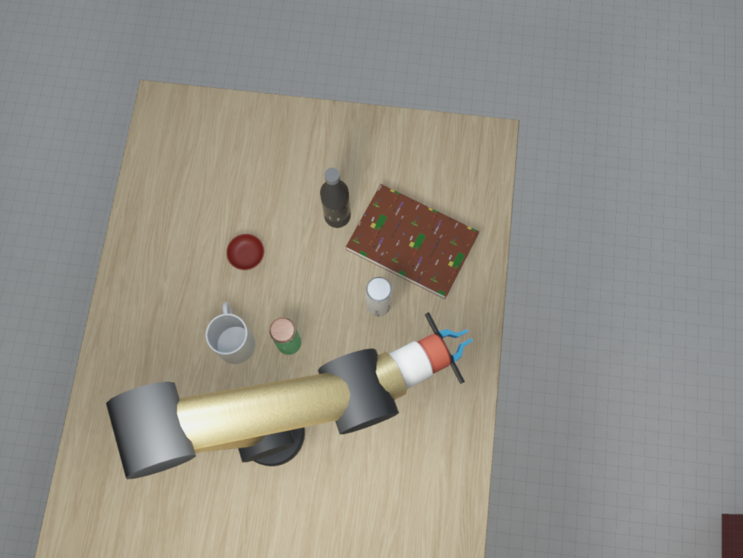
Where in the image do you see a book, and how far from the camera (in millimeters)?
[412,240], 1777 millimeters

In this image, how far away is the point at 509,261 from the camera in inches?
99.03

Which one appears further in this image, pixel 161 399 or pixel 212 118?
pixel 212 118

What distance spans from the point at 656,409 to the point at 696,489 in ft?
0.81

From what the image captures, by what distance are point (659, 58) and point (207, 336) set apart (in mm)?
1881

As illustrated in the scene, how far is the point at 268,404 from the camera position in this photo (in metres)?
1.22

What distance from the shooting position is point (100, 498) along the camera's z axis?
1655mm

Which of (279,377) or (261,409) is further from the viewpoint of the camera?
(279,377)

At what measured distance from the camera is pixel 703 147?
2615mm

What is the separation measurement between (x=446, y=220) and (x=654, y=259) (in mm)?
1017

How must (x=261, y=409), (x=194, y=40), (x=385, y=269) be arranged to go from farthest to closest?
(x=194, y=40) → (x=385, y=269) → (x=261, y=409)

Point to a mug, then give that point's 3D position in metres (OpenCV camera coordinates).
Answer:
(230, 337), at (-0.302, 0.125, 1.739)

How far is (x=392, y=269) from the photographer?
175.9 cm

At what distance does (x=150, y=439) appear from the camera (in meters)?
1.13

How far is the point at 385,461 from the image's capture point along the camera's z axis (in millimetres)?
1671

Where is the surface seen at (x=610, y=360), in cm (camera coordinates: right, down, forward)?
(71.6, 24.4, 243.0)

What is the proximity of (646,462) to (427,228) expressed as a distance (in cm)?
108.7

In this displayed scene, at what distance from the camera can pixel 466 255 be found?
5.797ft

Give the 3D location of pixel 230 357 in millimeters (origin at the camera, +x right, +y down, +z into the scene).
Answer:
(-288, 161, 1657)
